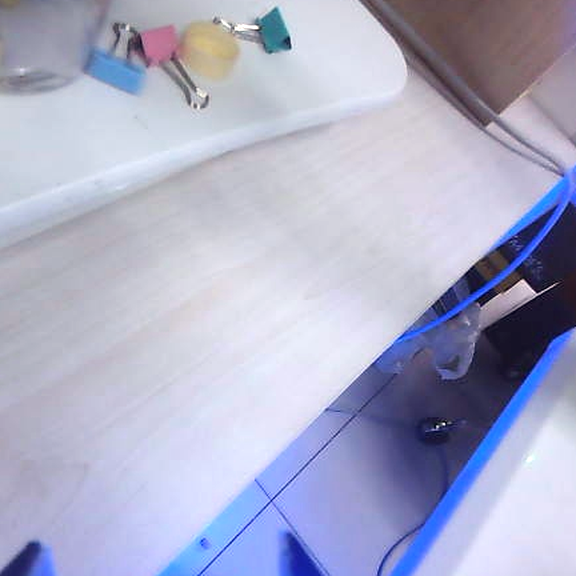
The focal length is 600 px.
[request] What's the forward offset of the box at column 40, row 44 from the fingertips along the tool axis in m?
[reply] approx. 0.260 metres
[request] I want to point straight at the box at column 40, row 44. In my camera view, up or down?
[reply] up
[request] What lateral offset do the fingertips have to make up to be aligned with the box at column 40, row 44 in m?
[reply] 0.083 metres left
